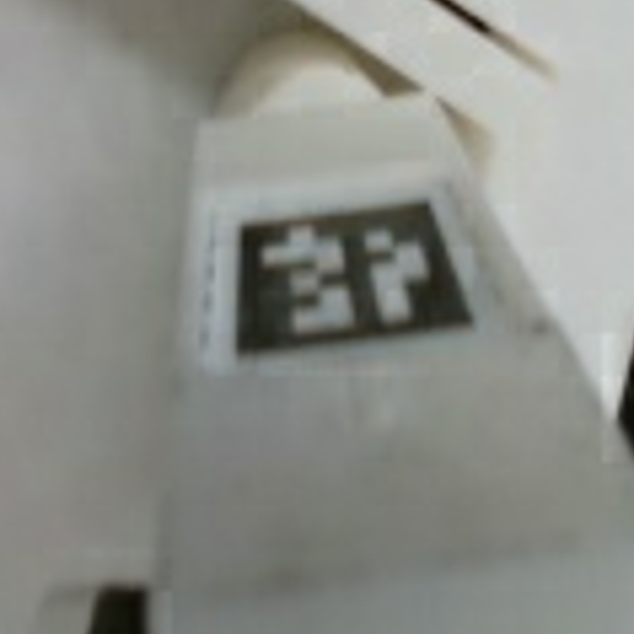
Question: Guess how far point column 51, row 427 is from the lens.
Answer: 0.144 m

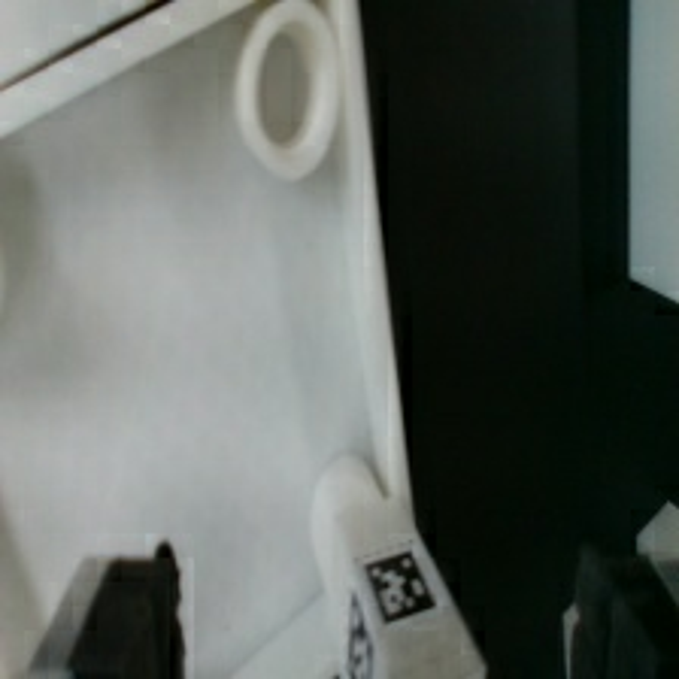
Question: Guess how far point column 471, row 380 is from the lens.
Answer: 0.253 m

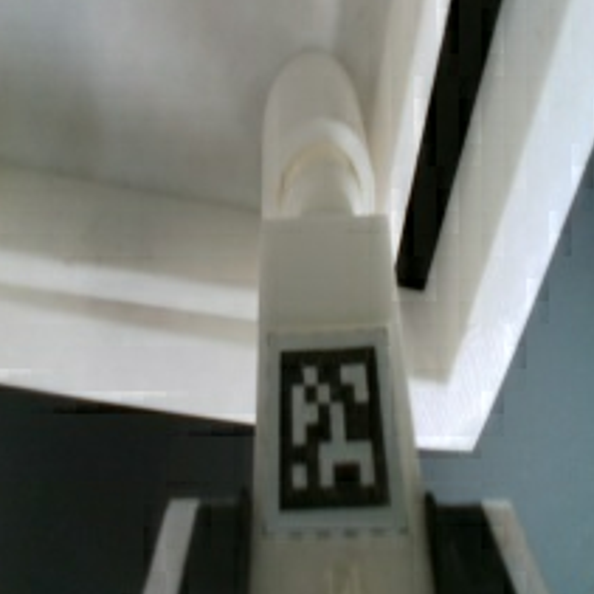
Question: Guess how far point column 429, row 457 is from the lens.
Answer: 0.217 m

